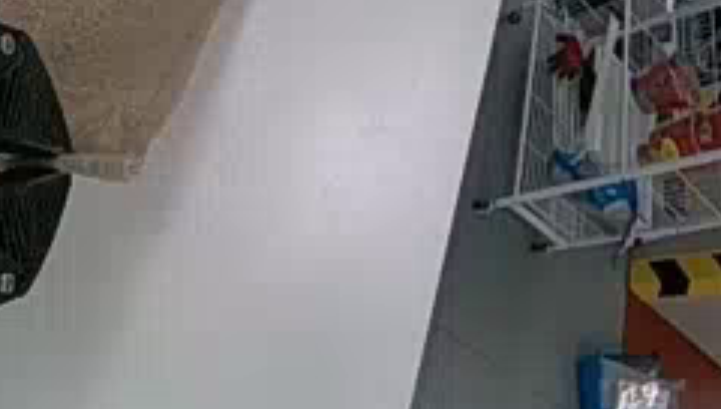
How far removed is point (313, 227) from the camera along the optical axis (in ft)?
1.055

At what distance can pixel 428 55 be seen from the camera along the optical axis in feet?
1.339

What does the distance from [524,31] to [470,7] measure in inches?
68.17

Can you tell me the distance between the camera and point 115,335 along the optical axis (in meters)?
0.246

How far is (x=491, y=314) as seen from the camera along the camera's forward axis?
5.560 ft

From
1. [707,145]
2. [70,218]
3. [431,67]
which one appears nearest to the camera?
[70,218]

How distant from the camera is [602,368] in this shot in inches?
73.03

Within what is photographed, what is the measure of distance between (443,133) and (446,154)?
1.3 cm

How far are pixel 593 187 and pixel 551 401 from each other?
58.4 cm

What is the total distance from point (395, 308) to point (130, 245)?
0.485ft

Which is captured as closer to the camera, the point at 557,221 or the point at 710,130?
the point at 710,130

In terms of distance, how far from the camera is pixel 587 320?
78.18 inches

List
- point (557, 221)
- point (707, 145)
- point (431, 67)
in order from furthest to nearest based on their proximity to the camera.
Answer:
point (557, 221), point (707, 145), point (431, 67)

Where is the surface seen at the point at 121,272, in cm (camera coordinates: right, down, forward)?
(-9.5, 2.7, 25.1)

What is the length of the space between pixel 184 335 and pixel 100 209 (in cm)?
6.2

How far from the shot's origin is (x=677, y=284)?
83.10 inches

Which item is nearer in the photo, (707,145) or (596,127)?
(707,145)

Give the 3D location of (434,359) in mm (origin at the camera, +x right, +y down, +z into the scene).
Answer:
(159, 346, 1524)

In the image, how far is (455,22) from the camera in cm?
43.5

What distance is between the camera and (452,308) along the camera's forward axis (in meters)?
1.599

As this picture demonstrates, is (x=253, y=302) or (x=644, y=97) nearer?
(x=253, y=302)

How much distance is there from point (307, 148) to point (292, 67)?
0.142 feet

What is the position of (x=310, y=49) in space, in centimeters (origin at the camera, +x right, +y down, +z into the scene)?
(-2.7, -8.3, 34.3)
